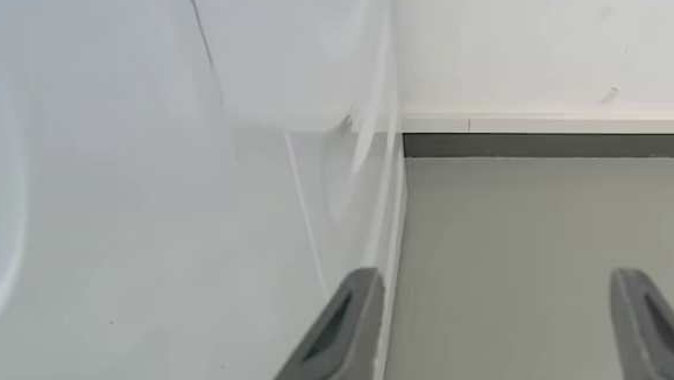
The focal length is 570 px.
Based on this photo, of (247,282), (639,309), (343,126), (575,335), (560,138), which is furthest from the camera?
(560,138)

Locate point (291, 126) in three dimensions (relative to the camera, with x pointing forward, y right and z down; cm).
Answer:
(29.2, -2.0, -3.0)

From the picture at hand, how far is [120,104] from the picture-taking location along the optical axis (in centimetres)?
22.5

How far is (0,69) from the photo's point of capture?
0.742ft

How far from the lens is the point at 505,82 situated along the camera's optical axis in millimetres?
818

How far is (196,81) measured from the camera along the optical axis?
8.43 inches

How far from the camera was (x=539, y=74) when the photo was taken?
79.7cm

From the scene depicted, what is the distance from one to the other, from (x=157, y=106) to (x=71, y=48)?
0.097ft

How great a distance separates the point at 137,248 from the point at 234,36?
0.10m

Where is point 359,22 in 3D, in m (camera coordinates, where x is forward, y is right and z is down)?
(0.491, 0.020, -0.135)

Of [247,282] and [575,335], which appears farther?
[575,335]

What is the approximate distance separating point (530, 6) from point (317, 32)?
0.50m

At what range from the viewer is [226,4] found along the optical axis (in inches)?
8.88

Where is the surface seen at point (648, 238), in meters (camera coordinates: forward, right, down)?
(0.694, 0.411, 0.060)

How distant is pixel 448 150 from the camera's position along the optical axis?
0.91 metres

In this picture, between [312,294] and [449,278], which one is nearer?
[312,294]

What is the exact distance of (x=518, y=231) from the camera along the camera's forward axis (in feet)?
2.46

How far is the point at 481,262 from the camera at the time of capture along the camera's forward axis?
713mm

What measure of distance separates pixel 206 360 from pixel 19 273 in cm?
9.0

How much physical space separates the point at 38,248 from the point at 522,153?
0.73 metres

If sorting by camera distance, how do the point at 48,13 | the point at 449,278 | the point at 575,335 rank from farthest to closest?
the point at 449,278 → the point at 575,335 → the point at 48,13

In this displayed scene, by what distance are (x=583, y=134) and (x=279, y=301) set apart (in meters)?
0.69

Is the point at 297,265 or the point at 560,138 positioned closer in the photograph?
the point at 297,265
